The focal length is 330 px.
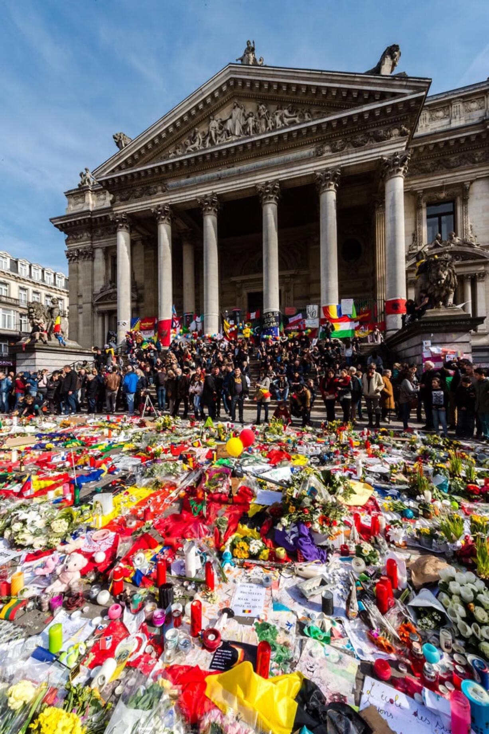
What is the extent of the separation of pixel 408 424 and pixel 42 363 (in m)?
16.5

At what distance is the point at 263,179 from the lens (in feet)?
66.2

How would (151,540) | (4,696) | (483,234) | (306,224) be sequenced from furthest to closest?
1. (306,224)
2. (483,234)
3. (151,540)
4. (4,696)

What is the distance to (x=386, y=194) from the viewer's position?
59.5 ft

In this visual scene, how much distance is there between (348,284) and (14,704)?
84.2ft

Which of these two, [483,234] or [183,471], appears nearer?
[183,471]

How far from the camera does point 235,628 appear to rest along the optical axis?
8.37ft

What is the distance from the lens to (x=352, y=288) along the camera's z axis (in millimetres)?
24375

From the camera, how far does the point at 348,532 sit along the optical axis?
3744 millimetres

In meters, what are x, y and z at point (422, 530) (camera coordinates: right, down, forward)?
(2.02, 1.84, 3.69)

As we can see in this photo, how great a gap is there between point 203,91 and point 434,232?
1734 centimetres

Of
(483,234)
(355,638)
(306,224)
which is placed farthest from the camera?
(306,224)

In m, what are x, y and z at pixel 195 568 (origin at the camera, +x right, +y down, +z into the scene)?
(-0.48, 1.97, 3.18)

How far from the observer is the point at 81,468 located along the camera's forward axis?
6.27m

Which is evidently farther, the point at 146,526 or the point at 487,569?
the point at 146,526

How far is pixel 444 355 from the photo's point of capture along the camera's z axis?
36.0 ft

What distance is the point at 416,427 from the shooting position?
9.62 metres

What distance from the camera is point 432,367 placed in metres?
10.4

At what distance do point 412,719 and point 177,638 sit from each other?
1567 millimetres

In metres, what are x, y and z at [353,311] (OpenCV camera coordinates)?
(6.16, -3.16, 18.48)

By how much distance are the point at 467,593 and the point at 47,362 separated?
18395 mm

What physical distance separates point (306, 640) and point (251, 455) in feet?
13.7

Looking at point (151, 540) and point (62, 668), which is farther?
point (151, 540)
